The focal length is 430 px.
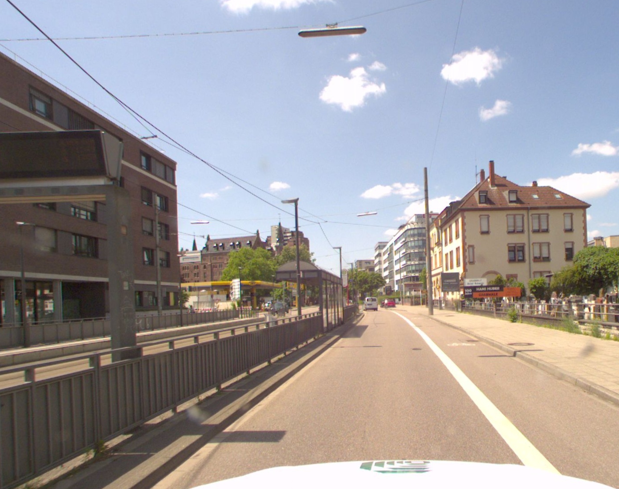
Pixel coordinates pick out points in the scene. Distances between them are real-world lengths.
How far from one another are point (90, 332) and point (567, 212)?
47.5 meters

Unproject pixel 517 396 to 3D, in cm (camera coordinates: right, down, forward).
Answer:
(313, 224, 583)

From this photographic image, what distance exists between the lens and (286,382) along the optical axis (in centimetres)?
792

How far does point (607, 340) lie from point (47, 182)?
40.6 ft

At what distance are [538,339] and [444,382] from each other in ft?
22.4

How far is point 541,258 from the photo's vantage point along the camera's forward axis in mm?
45867

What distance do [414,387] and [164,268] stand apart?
44.6 meters

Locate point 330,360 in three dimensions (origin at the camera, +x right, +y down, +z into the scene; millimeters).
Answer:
(574, 2824, 10473)

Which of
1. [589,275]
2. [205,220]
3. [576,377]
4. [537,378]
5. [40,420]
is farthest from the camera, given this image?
[205,220]

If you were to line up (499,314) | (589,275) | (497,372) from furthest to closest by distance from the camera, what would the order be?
(589,275) > (499,314) > (497,372)

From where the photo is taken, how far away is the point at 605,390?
5586 millimetres

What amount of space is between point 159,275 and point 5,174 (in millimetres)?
36637

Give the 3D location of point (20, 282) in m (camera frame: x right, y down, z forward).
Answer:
(-19.44, 2.86, 34.12)

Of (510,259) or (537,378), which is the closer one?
(537,378)

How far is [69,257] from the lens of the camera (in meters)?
35.6

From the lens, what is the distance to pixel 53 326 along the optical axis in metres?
19.7

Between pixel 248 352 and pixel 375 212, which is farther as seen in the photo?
pixel 375 212

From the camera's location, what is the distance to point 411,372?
8.25 m

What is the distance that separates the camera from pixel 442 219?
5967 centimetres

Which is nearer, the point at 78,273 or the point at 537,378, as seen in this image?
the point at 537,378

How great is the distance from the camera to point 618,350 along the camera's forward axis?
8.56 m

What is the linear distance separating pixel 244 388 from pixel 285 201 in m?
8.15

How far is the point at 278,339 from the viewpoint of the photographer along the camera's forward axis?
10652mm
